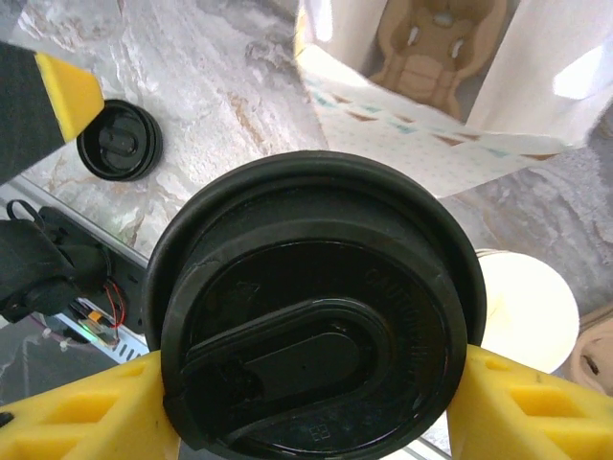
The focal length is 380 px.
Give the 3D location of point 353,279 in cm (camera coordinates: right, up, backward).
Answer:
(1.0, -1.0, -7.8)

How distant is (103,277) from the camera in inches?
17.35

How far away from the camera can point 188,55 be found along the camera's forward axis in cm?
44.1

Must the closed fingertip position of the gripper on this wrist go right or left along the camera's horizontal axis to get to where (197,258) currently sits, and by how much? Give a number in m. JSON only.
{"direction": "left", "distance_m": 0.024}

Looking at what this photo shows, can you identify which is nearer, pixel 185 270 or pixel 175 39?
pixel 185 270

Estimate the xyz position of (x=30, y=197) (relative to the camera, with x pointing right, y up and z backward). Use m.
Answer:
(-0.358, 0.042, -0.477)

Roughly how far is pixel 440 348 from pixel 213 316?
51 mm

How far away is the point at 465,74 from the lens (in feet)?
1.223

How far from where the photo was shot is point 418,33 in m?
0.387

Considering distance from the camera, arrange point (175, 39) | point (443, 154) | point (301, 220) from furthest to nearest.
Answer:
point (175, 39) > point (443, 154) > point (301, 220)

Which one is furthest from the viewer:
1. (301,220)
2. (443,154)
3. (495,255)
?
(495,255)

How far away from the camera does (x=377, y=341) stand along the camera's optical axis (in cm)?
8.2

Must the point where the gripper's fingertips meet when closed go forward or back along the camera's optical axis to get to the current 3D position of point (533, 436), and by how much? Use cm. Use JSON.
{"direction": "back", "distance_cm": 3.6}

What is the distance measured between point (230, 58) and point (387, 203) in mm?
412

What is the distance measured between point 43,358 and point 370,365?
0.546 m

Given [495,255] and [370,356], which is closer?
[370,356]

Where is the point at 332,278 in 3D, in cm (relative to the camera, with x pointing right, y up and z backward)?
(0.5, -1.0, -7.8)

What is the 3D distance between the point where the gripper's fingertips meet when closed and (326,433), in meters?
0.016

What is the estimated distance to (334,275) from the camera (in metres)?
0.078

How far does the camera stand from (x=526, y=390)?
70mm

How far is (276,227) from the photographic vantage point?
7.3 centimetres

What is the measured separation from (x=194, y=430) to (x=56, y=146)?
133mm

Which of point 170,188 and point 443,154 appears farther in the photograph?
point 170,188

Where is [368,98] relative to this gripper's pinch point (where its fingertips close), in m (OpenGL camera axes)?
(0.025, 0.091, -0.065)

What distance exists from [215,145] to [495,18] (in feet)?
1.056

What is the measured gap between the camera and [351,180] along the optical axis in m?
0.085

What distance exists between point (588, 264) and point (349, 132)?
1.005ft
